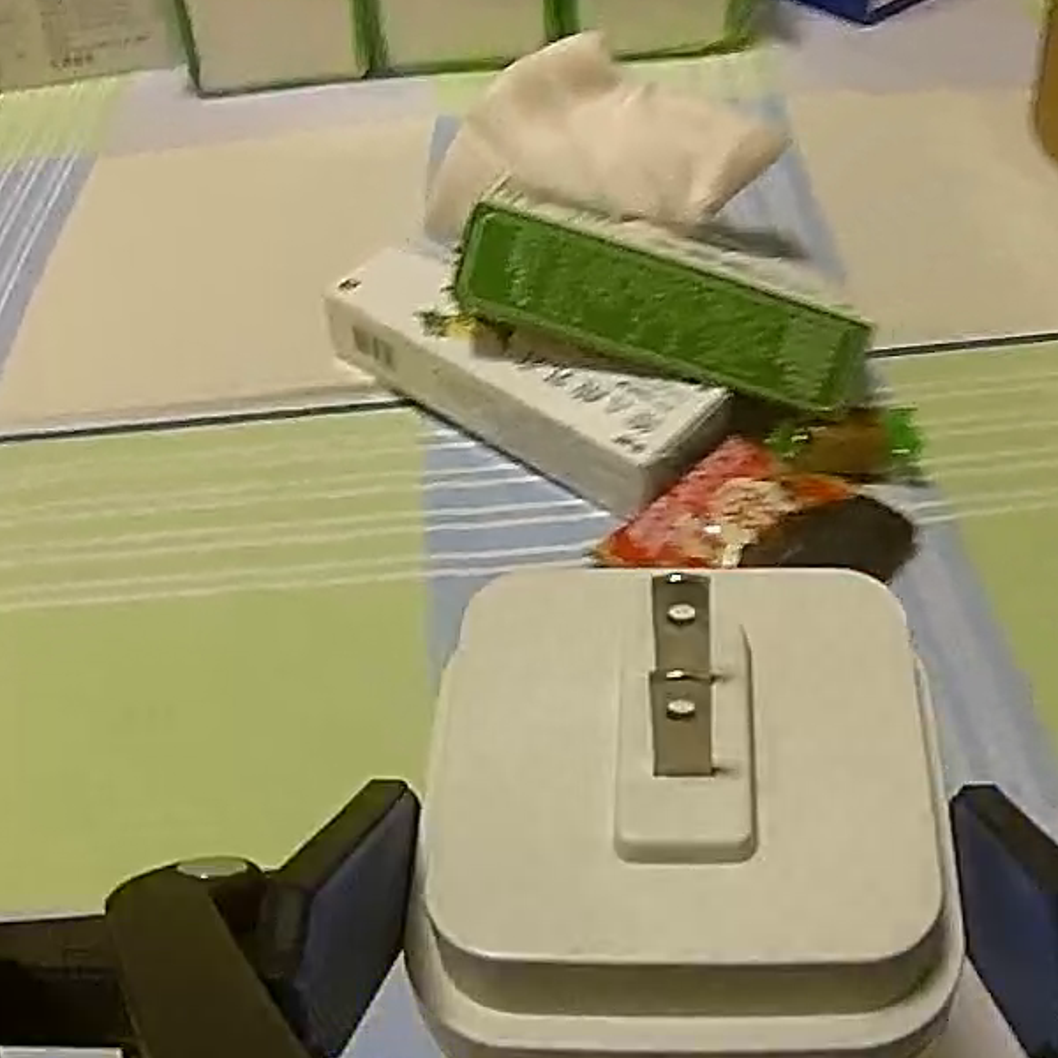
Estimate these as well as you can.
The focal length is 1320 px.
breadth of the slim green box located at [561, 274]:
0.037 m
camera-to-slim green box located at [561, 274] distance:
0.352 m
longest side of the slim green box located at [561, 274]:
0.115 m
